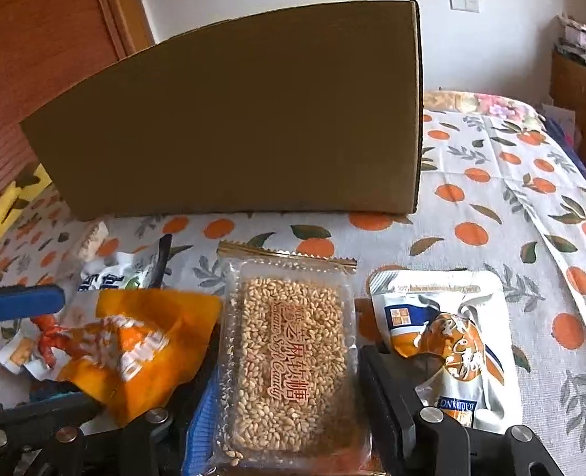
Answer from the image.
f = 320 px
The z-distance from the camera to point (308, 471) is 8 cm.
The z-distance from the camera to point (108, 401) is 10 cm.
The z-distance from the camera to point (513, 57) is 133 cm.
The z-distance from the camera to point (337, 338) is 11 cm.
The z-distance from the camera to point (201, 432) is 7 cm.
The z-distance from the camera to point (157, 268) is 17 cm.
